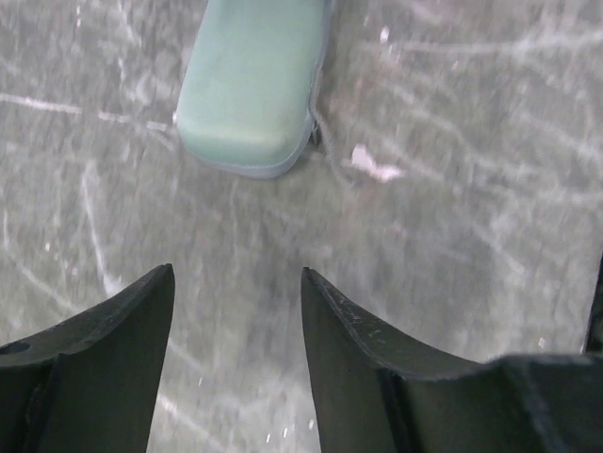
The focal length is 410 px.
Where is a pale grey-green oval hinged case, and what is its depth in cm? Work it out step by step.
Location: (244, 118)
Edge pixels: (187, 72), (310, 91)
Size in pixels = sqrt((310 - 187)^2 + (91 - 72)^2) = 124 px
True size ≈ 6.5 cm
Distance = focal length * true size / size in pixels = 410 * 6.5 / 124 = 21.5 cm
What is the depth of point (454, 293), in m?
0.218
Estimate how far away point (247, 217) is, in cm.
25.3
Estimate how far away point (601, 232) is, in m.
0.205
